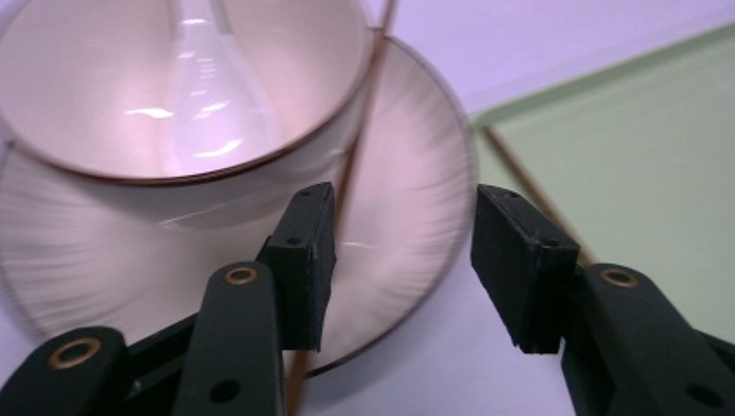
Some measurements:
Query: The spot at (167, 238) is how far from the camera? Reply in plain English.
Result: 15.7 centimetres or so.
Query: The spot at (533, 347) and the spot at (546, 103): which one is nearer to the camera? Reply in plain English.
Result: That's the spot at (533, 347).
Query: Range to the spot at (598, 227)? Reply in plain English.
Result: 17.5 centimetres, roughly.
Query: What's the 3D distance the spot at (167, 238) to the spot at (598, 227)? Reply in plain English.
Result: Looks like 19.3 centimetres.
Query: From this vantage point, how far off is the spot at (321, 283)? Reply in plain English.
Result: Estimated at 8.1 centimetres.
